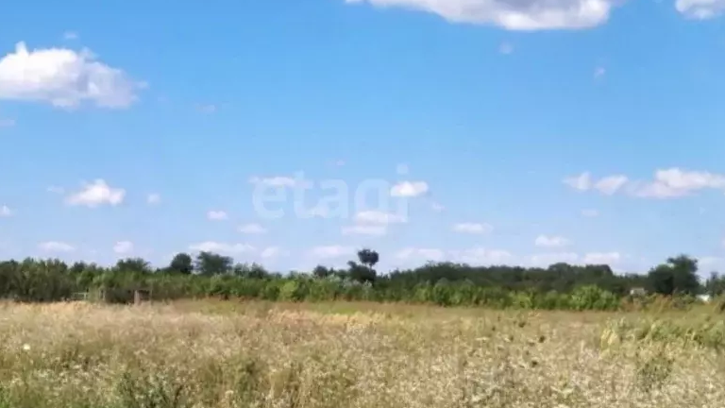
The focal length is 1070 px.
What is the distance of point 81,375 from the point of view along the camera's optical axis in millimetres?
14560

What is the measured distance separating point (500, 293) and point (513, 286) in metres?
4.98

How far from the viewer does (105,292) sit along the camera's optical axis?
63.0 m

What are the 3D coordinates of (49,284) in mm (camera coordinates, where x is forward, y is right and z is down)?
(64865, -19164, 4946)

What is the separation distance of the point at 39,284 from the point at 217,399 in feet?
178

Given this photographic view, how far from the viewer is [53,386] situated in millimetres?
14449

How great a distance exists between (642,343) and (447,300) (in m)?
41.8

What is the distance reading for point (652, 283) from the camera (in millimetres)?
56740

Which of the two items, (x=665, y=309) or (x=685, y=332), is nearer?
(x=685, y=332)

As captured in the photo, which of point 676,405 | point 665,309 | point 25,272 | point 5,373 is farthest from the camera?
point 25,272

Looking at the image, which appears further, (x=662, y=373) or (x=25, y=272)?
(x=25, y=272)

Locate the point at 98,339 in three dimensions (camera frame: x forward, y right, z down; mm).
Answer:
(18524, -4608, 2366)

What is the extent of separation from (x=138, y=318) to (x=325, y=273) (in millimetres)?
55208

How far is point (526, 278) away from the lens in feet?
226

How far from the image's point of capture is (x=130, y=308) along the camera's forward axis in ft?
115

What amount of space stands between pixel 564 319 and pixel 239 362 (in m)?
15.4

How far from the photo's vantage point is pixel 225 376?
14.0m

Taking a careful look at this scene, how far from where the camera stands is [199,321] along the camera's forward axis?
24071 millimetres

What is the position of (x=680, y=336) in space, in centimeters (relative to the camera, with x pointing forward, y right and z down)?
(1707, 503, 210)

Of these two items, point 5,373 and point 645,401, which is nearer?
point 645,401

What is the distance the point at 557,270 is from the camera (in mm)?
69418

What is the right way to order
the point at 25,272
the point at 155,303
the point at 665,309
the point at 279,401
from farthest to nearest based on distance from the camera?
the point at 25,272 → the point at 155,303 → the point at 665,309 → the point at 279,401

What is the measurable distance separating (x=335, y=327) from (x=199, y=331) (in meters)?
4.31
